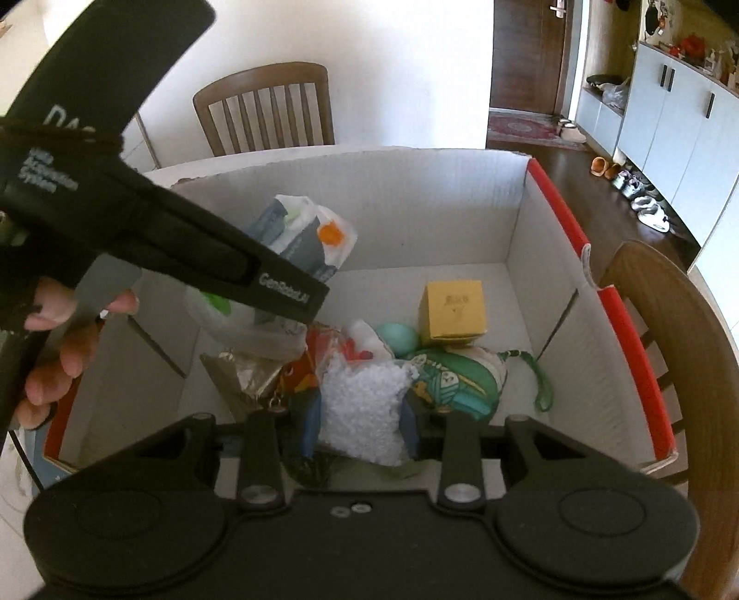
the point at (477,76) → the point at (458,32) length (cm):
17.0
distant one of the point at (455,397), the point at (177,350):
point at (177,350)
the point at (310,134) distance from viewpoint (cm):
101.5
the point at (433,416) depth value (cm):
10.1
